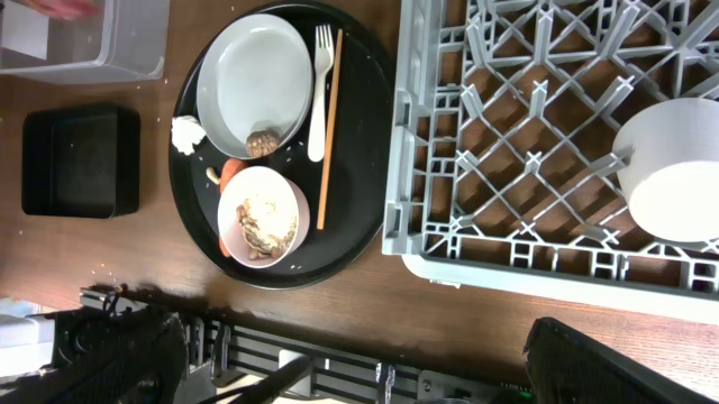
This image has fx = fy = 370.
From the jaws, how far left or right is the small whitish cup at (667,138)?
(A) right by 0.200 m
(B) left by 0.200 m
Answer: A
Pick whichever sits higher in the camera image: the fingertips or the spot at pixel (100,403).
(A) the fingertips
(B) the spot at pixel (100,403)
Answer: A
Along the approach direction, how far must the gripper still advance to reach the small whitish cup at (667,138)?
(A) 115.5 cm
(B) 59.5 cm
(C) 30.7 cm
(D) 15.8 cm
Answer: D
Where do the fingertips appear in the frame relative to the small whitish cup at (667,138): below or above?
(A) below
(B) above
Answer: A
